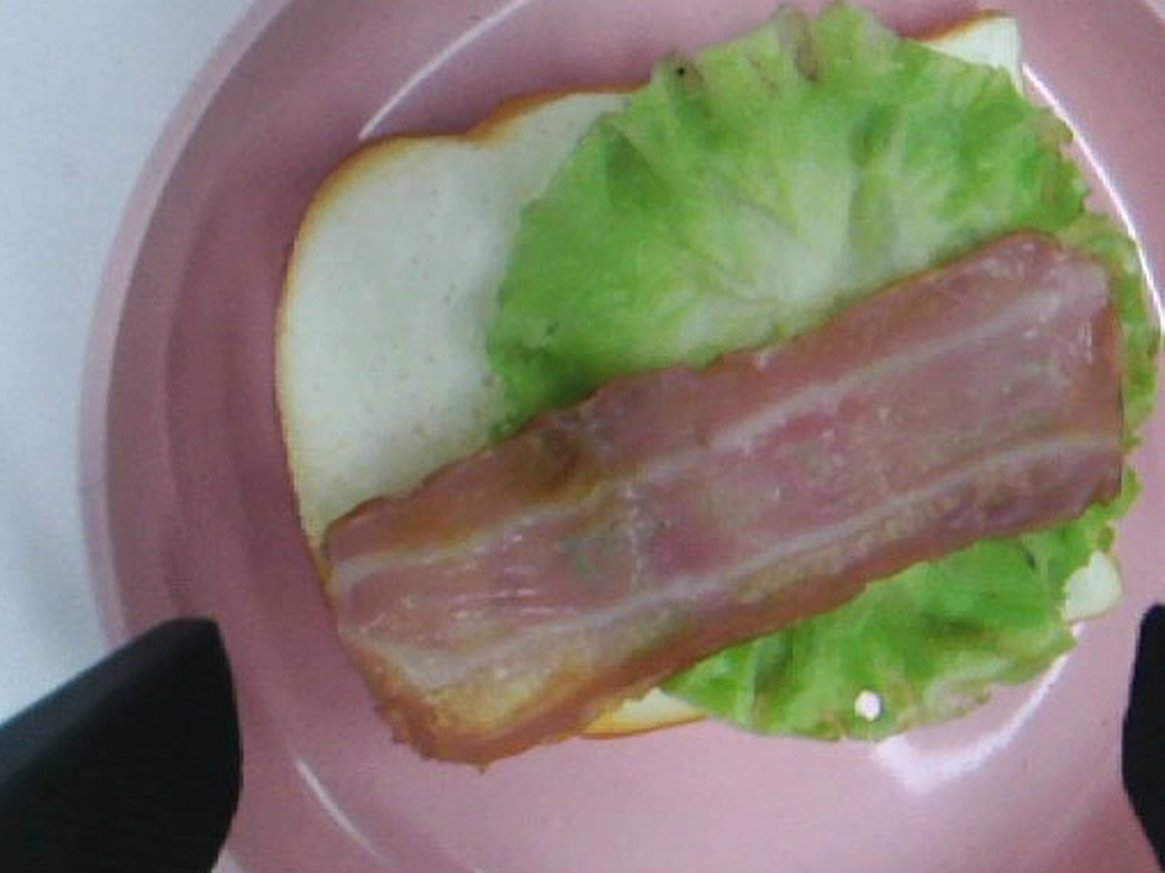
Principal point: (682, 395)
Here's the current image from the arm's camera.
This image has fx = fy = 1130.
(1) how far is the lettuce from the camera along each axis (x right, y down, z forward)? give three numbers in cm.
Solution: (2.2, -3.8, 18.3)
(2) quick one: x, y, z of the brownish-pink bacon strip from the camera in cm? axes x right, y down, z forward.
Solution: (-0.3, 1.9, 16.8)
